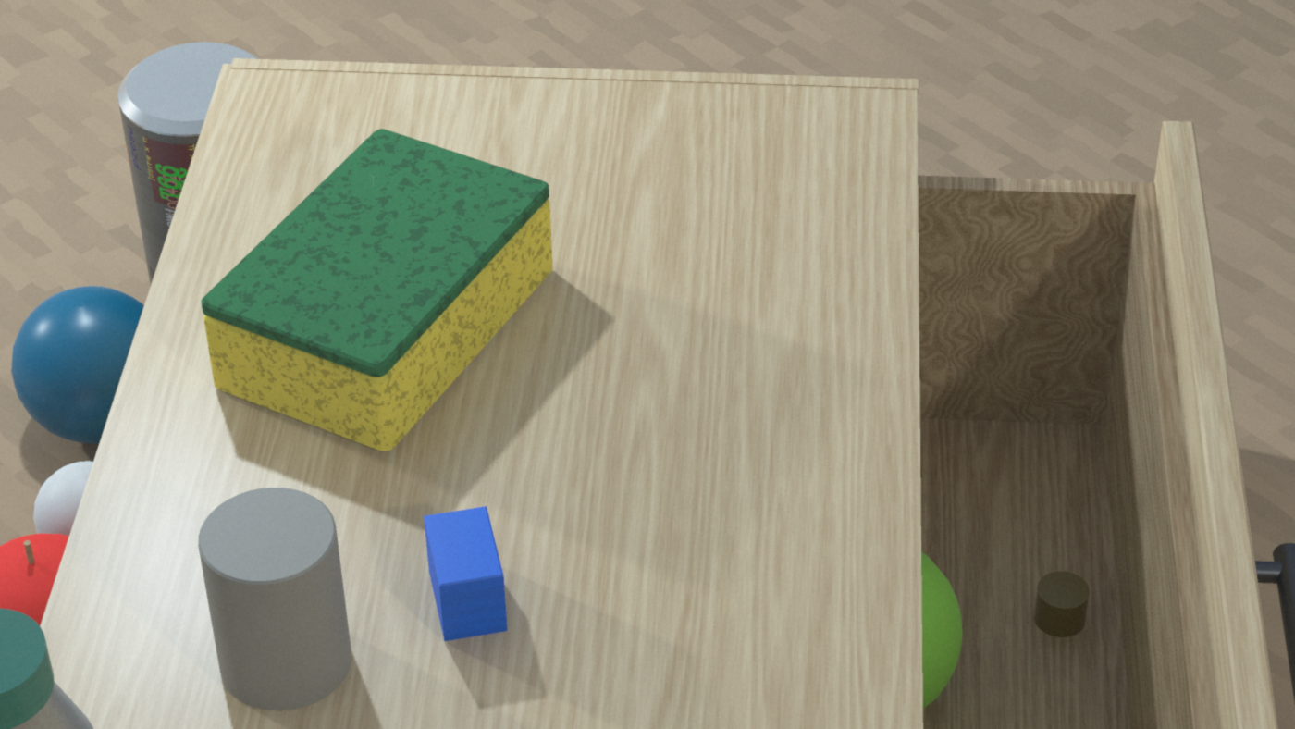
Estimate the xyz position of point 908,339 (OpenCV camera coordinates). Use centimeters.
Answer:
(9.1, -0.9, 94.0)

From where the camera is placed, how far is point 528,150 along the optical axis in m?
1.026

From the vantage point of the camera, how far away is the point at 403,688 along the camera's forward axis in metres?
0.821

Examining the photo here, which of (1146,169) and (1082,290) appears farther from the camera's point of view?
(1146,169)

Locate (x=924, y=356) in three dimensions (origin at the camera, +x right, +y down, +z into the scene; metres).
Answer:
(0.116, -0.003, 1.125)

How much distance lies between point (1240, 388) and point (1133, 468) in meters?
0.158

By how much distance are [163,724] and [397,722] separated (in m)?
0.070

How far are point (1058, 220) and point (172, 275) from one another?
0.351m

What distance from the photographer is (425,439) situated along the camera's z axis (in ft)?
2.969

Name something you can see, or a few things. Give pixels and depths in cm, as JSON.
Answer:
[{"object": "cap", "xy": [1061, 604], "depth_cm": 104.3}, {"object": "ball", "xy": [74, 359], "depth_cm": 111.1}]

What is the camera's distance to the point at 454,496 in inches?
34.81

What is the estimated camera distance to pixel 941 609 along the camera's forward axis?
0.987 meters

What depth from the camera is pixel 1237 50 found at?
1.366 metres

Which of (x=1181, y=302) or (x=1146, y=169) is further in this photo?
(x=1146, y=169)

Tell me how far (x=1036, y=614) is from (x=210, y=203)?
356 mm

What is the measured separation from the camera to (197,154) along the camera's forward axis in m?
1.027

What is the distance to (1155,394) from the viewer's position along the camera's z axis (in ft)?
3.211

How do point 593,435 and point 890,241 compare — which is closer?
point 593,435
